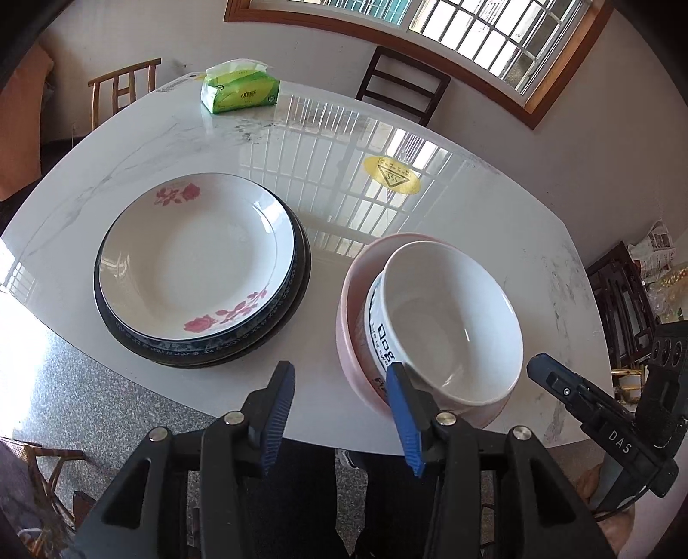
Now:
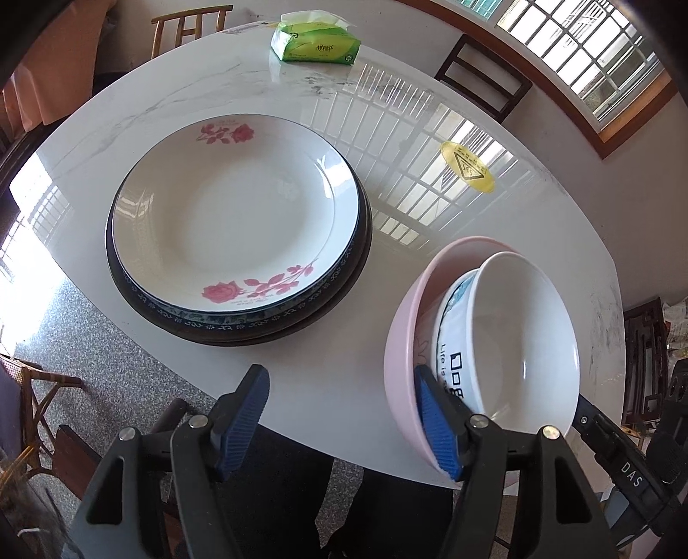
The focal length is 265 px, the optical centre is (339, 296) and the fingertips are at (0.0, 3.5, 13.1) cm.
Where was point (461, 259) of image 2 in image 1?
[378, 258]
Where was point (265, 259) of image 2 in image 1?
[229, 292]
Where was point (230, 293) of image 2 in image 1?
[206, 323]
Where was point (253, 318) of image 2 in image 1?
[228, 339]
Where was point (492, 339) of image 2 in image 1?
[429, 316]
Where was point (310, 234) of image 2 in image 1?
[260, 265]
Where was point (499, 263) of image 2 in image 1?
[411, 253]
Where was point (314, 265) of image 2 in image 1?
[267, 288]
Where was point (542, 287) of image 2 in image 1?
[463, 264]
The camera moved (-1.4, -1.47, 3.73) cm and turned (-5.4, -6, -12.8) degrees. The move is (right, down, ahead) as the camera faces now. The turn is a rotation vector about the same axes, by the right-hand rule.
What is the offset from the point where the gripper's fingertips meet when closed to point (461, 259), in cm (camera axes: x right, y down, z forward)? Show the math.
Match in image 1: (378, 258)
Lens distortion: too large to triangulate
Depth: about 13.9 cm
Right of the camera: about 7.0 cm
Down from the camera: about -2.1 cm
Offset = (right, down, depth) - fingertips = (7.0, -2.1, 13.9) - (0.0, 3.5, 13.1) = (7.0, -5.6, 0.8) cm
Would closing now pinch that exact spot? no
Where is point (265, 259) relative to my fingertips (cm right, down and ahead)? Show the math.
Match in image 1: (229, 292)
Lens distortion: too large to triangulate
Depth: about 16.7 cm
Right of the camera: about -4.8 cm
Down from the camera: about -2.4 cm
Offset = (right, down, depth) - fingertips = (-4.8, -2.4, 16.7) - (0.0, 3.5, 13.1) = (-4.8, -5.9, 3.6) cm
Would closing now pinch that exact spot? no
